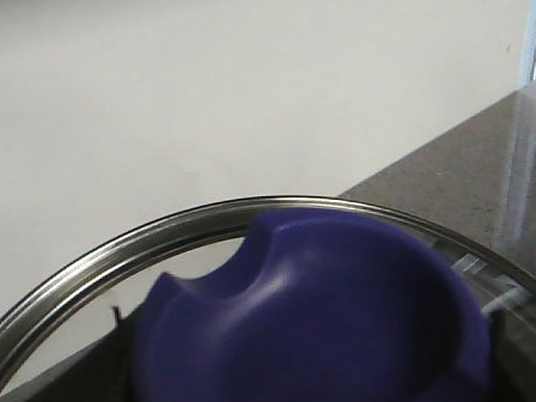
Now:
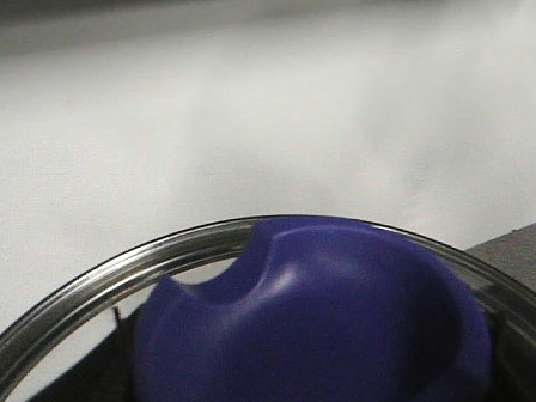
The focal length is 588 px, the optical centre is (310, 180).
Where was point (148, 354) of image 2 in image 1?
on the gripper
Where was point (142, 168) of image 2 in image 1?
out of view
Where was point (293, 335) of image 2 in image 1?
moved
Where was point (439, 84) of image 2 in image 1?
[188, 58]
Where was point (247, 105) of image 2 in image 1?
out of view
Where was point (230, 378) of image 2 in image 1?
on the gripper
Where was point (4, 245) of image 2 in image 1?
out of view
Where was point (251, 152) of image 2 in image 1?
out of view
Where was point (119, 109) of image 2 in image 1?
out of view
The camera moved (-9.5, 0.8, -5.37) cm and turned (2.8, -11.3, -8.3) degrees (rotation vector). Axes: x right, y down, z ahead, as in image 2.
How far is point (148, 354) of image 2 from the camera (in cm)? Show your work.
Match in image 1: it moves with the camera, so can't triangulate
Depth by eye ≈ 9.6 cm
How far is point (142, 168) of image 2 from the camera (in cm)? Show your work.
Match in image 1: out of view, so can't triangulate
Depth by eye ≈ 38.1 cm
